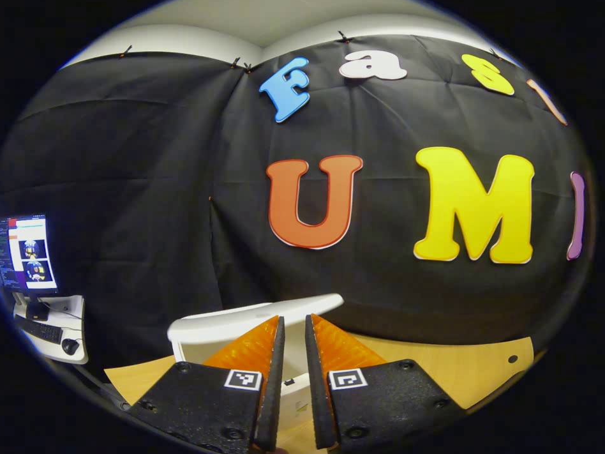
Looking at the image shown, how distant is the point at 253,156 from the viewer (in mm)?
687

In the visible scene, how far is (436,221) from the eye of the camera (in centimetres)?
40.8

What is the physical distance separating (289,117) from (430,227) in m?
0.60

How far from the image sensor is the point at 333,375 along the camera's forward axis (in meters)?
0.06

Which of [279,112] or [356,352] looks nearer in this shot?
[356,352]

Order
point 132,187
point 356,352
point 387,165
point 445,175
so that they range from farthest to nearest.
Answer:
point 132,187
point 387,165
point 445,175
point 356,352

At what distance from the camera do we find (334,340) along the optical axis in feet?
0.33

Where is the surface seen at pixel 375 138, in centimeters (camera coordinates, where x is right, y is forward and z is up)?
(19.8, 48.2, 27.2)

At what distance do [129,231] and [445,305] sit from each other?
41.52 inches

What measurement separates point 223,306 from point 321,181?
73.0cm

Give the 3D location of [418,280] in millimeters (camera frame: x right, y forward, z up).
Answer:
(291, 434, -149)

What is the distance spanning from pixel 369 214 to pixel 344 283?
0.23 m

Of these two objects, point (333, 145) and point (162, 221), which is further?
point (162, 221)

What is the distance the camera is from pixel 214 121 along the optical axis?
71.0cm

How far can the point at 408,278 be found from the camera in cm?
45.0

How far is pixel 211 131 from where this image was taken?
71.3cm

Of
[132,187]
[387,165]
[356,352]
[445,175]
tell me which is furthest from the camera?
[132,187]

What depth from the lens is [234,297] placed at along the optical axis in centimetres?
76.6

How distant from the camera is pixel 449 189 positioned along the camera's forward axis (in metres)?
0.39

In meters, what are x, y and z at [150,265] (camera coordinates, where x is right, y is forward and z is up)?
(-0.592, 0.622, -0.165)

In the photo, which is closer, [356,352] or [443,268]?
[356,352]

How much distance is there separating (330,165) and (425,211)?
28.9 centimetres

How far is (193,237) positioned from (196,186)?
0.23 metres
